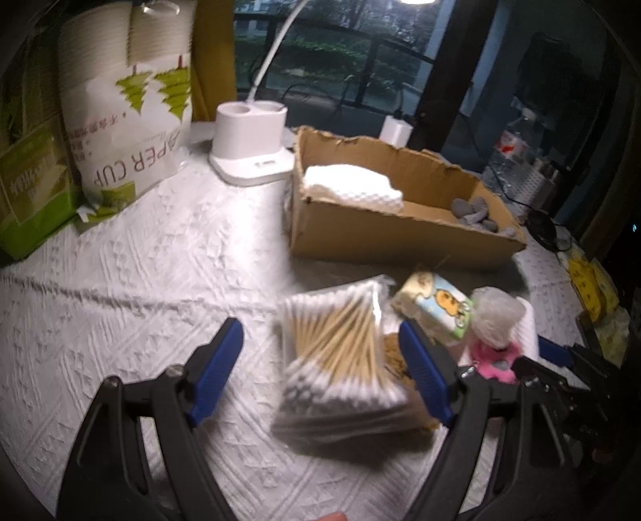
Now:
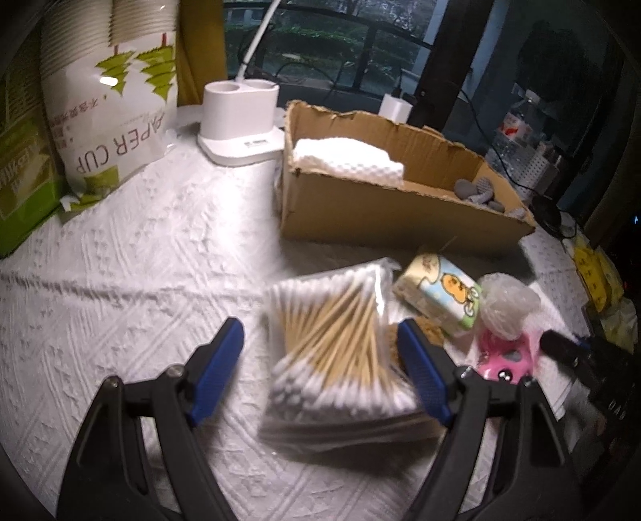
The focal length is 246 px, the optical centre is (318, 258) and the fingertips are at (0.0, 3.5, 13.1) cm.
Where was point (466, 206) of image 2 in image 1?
[458, 229]
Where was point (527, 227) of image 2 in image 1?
[517, 244]
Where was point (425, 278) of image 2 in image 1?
[419, 293]
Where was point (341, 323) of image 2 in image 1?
[345, 330]
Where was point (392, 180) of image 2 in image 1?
[391, 207]
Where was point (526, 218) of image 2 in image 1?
[517, 236]
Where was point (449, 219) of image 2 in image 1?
[443, 240]
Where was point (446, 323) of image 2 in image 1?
[439, 334]
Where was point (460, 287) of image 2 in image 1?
[452, 301]
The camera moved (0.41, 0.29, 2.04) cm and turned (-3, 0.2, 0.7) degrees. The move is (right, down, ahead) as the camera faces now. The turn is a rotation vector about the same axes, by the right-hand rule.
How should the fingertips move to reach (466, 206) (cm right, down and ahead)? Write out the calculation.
Same point in image 1: (458, 229)
Lens distortion: too large to triangulate
Estimated depth ≈ 15.1 cm
Right of the camera ≈ 10.6 cm
Down from the camera ≈ -3.7 cm
Offset = (right, down, depth) − fingertips = (10.6, -3.7, 15.1) − (0.0, 3.5, 13.1) = (10.6, -7.2, 2.0) cm
Would the fingertips close on that exact spot? no
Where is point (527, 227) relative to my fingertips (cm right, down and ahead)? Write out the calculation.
Same point in image 1: (517, 244)
Lens distortion: too large to triangulate
Estimated depth ≈ 18.0 cm
Right of the camera ≈ 21.0 cm
Down from the camera ≈ -3.1 cm
Offset = (right, down, depth) − fingertips = (21.0, -3.1, 18.0) − (0.0, 3.5, 13.1) = (21.0, -6.6, 4.9) cm
Would the fingertips close on that exact spot? no
